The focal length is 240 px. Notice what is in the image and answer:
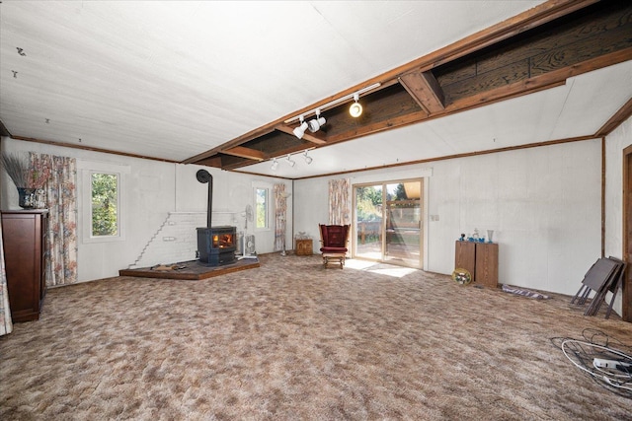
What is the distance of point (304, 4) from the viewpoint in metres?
1.26

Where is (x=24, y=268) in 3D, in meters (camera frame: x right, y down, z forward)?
(-3.45, 0.69, 2.82)

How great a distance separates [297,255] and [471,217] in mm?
4393

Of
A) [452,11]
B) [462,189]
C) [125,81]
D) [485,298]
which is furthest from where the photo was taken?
[462,189]

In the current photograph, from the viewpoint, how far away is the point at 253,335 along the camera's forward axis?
96.0 inches

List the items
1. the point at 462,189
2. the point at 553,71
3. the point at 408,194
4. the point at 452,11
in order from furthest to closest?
the point at 408,194 → the point at 462,189 → the point at 553,71 → the point at 452,11

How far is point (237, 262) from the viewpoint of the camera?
17.8 ft

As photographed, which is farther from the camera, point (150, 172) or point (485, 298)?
point (150, 172)

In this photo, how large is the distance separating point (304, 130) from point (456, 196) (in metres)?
3.49

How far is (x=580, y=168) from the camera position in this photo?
3.59 metres

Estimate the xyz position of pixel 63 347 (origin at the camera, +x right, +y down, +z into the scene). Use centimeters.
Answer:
(-237, 129, 224)

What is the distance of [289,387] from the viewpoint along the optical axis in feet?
5.67

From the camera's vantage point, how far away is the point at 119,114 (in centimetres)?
278

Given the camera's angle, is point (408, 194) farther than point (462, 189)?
Yes

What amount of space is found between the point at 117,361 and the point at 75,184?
3.67 m

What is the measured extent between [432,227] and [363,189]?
1973 millimetres

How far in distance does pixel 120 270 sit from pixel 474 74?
6.17 metres

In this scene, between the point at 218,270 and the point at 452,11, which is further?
the point at 218,270

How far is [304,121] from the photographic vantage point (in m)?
2.84

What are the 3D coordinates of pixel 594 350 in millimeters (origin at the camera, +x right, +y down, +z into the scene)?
(2587, 1300, 2209)

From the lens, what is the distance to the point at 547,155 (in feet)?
12.6

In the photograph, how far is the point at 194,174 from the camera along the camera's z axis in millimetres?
5621

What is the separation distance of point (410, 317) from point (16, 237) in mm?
4788
